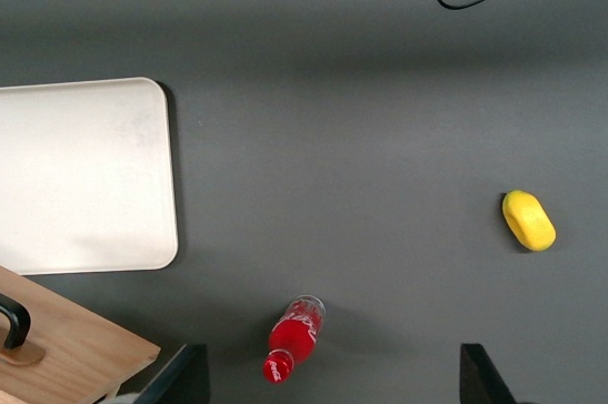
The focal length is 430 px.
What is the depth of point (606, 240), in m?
0.583
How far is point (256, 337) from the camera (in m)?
0.613
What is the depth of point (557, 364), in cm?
59.6
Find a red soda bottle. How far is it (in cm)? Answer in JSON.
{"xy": [292, 337], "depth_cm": 47.2}
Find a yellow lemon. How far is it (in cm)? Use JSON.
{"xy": [530, 224], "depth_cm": 53.2}
